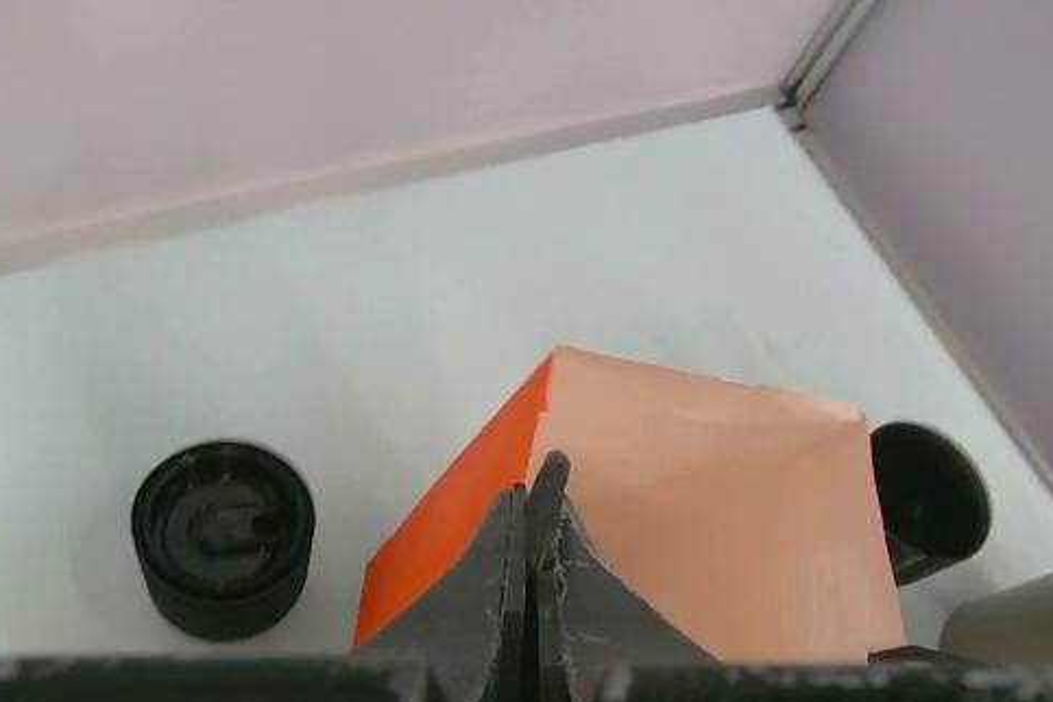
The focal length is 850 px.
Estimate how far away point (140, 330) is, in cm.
56.5
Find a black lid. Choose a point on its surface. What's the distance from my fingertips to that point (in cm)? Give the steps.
Where the fingertips would meet: pixel (530, 509), depth ≈ 14.9 cm
Black lid: pixel (221, 515), depth ≈ 45.4 cm
Ahead = object depth − fingertip depth = 45.4 − 14.9 = 30.5 cm
Right of the fingertips ≈ -17.0 cm
Down from the fingertips ≈ 4.0 cm
Distance = √(ahead² + right² + down²) = √(30.5² + (-17.0)² + 4.0²) = 35.1 cm
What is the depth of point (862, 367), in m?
0.723
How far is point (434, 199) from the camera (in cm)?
68.1
